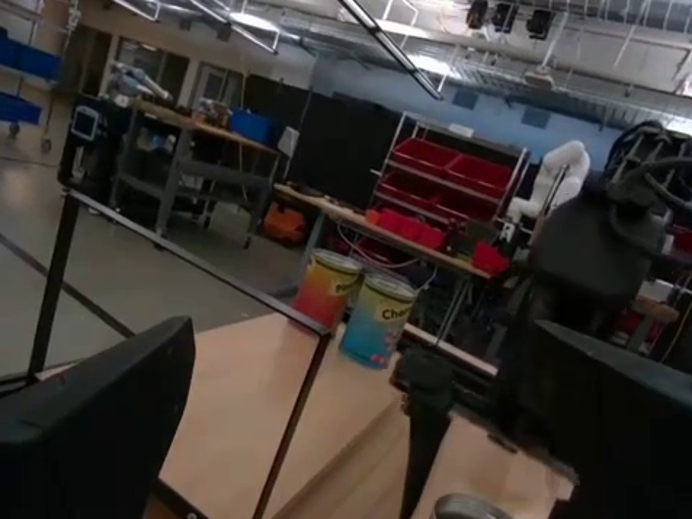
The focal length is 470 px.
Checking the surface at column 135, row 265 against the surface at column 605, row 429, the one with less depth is the surface at column 605, row 429.
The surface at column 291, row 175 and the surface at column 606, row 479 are 14 ft apart.
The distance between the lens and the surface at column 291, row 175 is 14 ft.
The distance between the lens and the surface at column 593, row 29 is 12 ft.
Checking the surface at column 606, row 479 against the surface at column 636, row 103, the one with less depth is the surface at column 606, row 479.
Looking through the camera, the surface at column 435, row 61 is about 15 ft away.
